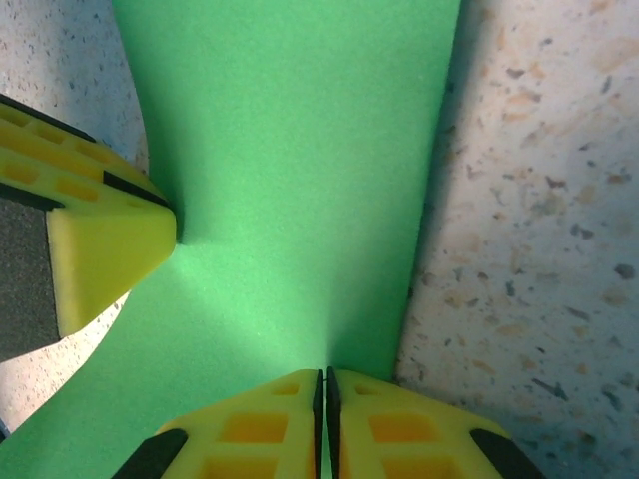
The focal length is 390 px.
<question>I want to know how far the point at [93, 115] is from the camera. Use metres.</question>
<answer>0.147m from the camera.</answer>
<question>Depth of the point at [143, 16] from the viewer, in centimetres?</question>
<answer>11.2cm.</answer>
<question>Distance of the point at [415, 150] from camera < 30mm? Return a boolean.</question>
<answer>False</answer>
